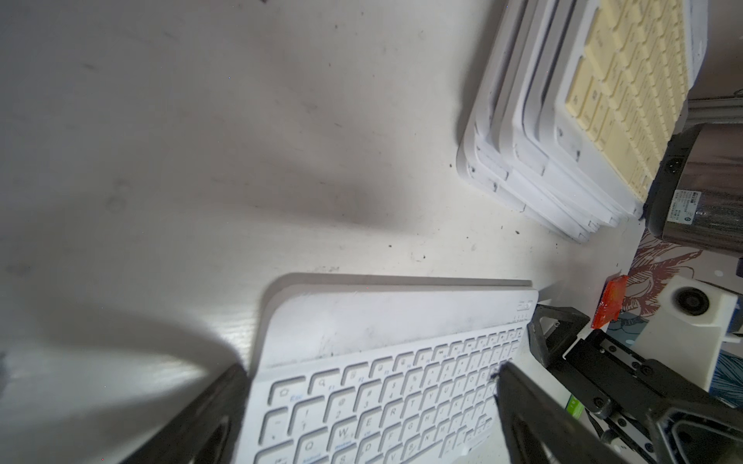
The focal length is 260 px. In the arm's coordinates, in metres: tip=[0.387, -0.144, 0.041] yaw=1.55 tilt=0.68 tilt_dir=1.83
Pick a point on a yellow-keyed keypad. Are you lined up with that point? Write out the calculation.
Yellow-keyed keypad: pixel (628, 92)
Spot straight below the gripper: (336, 337)
Offset right in the image ≈ 0.162 m
Offset up in the image ≈ 0.100 m
Image right, in the arm's axes = (cos(yaw), sin(yaw)) = (cos(1.55), sin(1.55)) = (0.021, 1.000)
Image up, in the arm's axes = (-sin(yaw), cos(yaw)) = (-1.000, 0.021)
Move = offset right × image right + offset up × image up = 0.162 × (0.021, 1.000) + 0.100 × (-1.000, 0.021) = (-0.097, 0.164) m
New position = tip + move = (0.387, -0.144) + (-0.097, 0.164) = (0.290, 0.020) m
Distance to move = √((-0.097)² + 0.164²) = 0.191 m
Lined up (within 0.02 m)? 0.191 ≥ 0.02, so no
